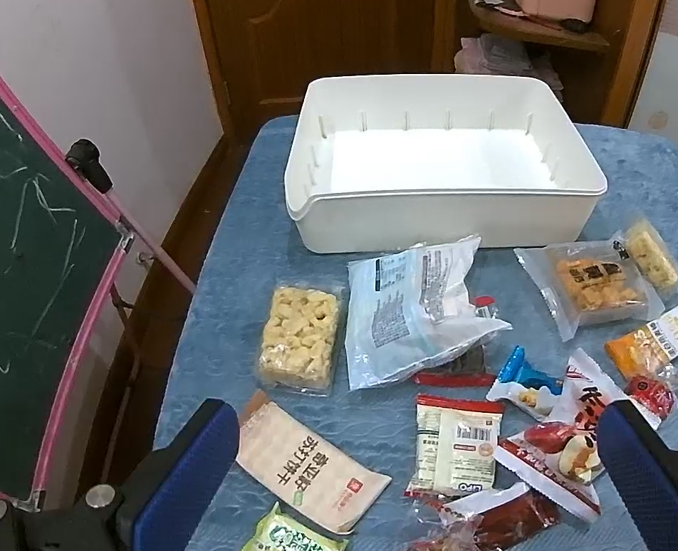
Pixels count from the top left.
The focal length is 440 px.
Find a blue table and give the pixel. (674, 236)
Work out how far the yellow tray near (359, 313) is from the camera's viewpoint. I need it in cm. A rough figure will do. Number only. no yellow tray in view
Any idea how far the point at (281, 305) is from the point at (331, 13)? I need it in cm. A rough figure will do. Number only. 132
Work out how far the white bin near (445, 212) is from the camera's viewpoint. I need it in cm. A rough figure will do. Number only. 39
